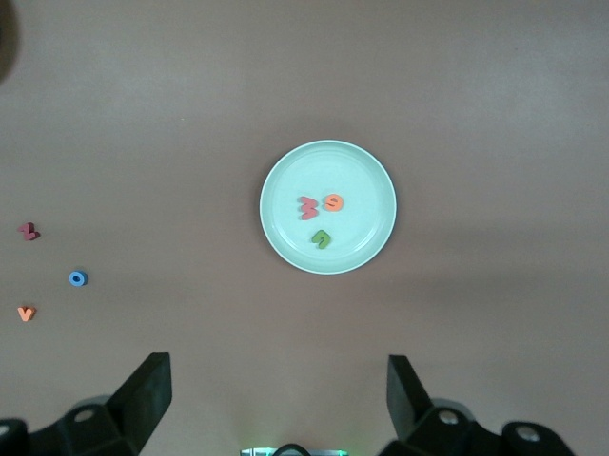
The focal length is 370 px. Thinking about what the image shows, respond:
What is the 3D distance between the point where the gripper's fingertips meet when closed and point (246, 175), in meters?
0.421

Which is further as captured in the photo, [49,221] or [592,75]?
[49,221]

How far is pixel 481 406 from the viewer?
0.633 meters

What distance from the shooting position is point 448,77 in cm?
51.6

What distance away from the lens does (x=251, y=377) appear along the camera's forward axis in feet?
2.069

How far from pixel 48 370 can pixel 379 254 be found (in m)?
0.606

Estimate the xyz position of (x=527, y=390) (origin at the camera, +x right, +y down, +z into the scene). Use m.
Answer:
(0.378, 0.277, 0.624)

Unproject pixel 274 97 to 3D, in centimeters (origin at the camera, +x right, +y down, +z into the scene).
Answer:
(-4.6, -19.0, 52.6)

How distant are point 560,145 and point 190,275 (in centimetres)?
59.4

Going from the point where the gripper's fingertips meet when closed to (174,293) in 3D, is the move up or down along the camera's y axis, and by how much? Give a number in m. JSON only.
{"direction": "down", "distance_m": 0.044}

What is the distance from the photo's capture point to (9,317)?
615 millimetres

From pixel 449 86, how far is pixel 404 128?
0.273 feet

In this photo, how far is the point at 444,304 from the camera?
0.592m

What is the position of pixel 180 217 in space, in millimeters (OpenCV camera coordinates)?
(-196, -19, 569)

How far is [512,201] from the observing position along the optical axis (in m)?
0.553

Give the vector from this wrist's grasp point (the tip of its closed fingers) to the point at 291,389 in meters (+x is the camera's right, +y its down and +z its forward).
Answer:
(-0.016, 0.218, 0.471)

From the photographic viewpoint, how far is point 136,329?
24.22 inches

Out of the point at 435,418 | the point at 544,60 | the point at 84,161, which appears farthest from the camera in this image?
the point at 84,161

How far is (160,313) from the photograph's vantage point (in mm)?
608

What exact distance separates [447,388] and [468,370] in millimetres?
48

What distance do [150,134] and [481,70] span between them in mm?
483

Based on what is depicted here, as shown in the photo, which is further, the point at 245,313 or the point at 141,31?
the point at 245,313

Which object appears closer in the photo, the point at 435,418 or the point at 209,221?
the point at 435,418

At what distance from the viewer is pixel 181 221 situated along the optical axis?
57.1cm

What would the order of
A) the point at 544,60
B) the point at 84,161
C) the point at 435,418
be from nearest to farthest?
the point at 435,418
the point at 544,60
the point at 84,161

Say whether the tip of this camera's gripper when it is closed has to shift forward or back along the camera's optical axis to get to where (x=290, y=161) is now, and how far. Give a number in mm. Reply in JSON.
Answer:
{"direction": "forward", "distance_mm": 369}

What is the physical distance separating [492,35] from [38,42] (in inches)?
25.00
